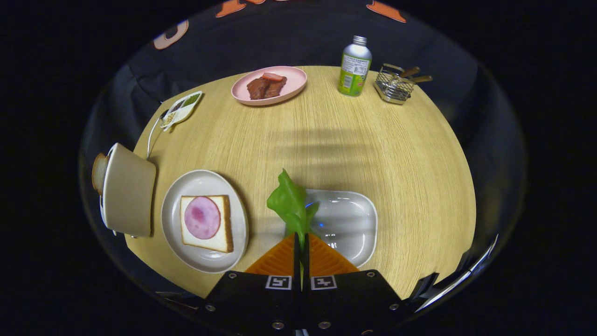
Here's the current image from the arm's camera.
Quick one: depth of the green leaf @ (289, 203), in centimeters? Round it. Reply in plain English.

The green leaf @ (289, 203) sits 16 cm from the camera.

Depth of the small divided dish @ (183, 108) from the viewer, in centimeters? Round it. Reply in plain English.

The distance between the lens and the small divided dish @ (183, 108) is 35 cm.

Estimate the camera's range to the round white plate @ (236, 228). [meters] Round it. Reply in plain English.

In camera coordinates, the round white plate @ (236, 228) has a depth of 0.21 m.

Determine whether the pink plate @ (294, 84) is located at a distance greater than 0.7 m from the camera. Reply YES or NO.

NO

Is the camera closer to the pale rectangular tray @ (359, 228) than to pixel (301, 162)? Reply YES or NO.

YES

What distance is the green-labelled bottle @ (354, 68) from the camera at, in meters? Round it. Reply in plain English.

From the lens, the green-labelled bottle @ (354, 68) is about 0.24 m away.

